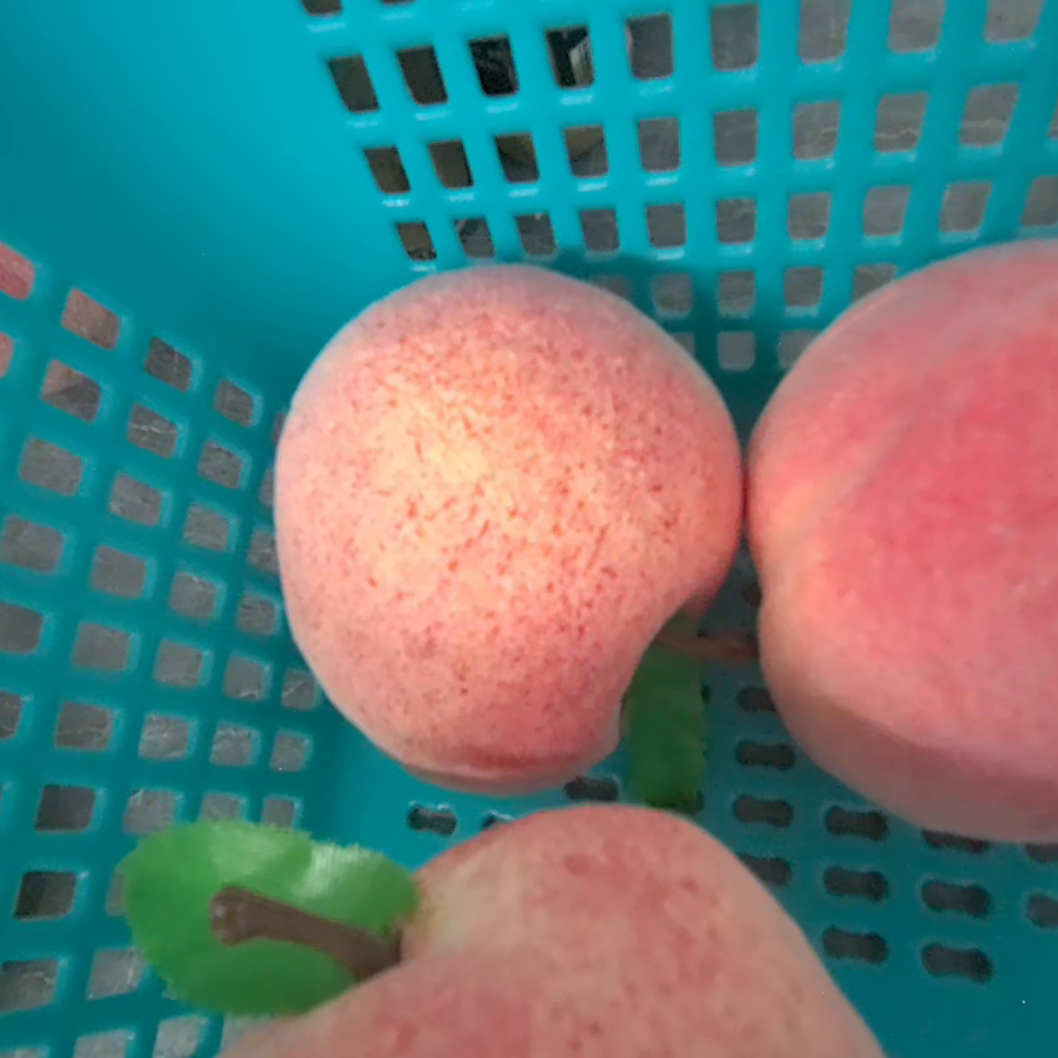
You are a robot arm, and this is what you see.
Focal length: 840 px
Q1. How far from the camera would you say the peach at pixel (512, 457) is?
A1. Roughly 10.0 cm

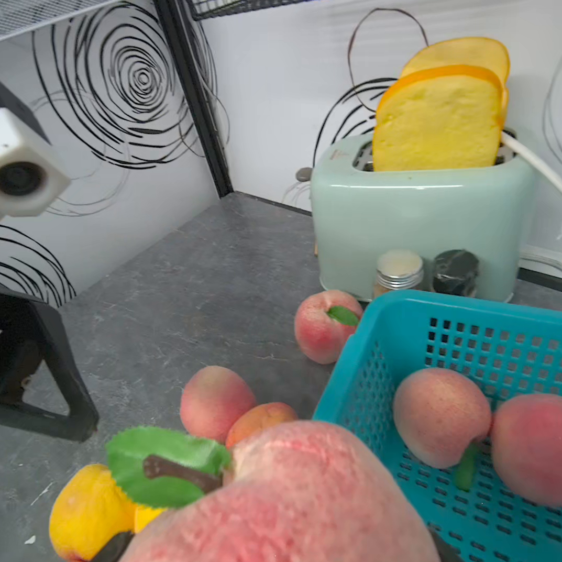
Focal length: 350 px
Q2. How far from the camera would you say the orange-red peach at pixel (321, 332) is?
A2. Roughly 36.7 cm

